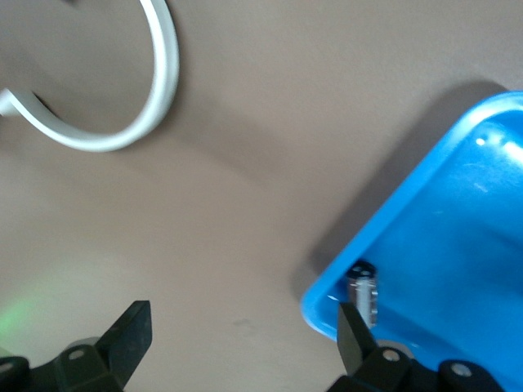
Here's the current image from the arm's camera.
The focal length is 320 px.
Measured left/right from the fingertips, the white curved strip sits 0.206 metres left.
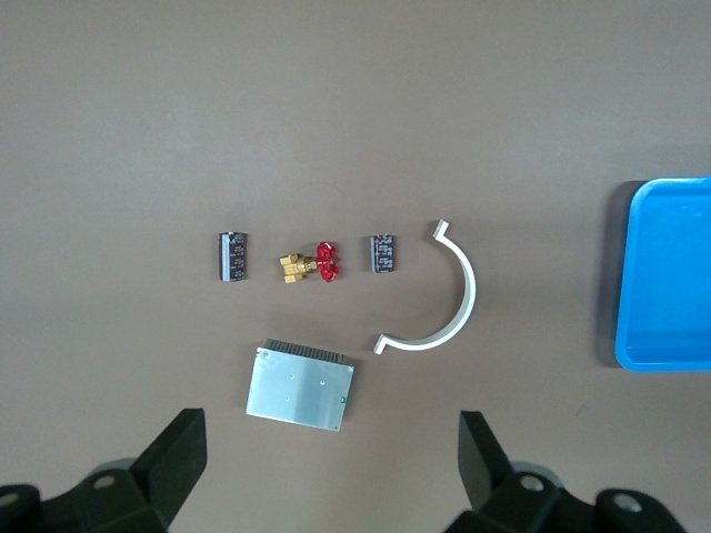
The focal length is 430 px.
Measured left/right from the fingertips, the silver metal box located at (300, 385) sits 0.068 metres left.
